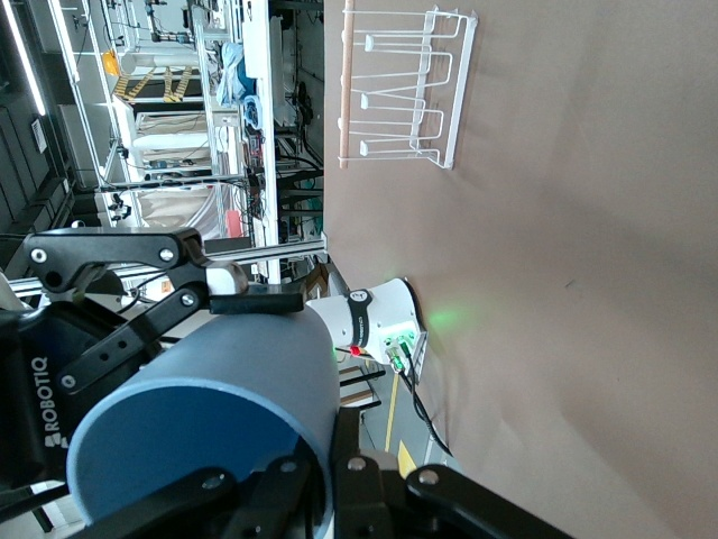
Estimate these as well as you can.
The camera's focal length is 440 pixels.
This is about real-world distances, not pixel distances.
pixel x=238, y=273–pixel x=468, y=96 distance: 61.1 cm
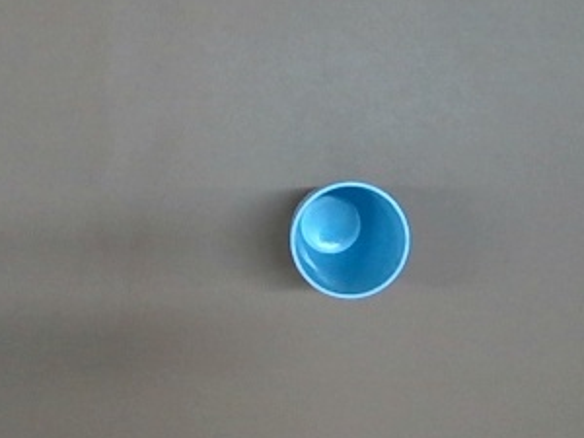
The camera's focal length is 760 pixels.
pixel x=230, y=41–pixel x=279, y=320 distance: 22.7 cm
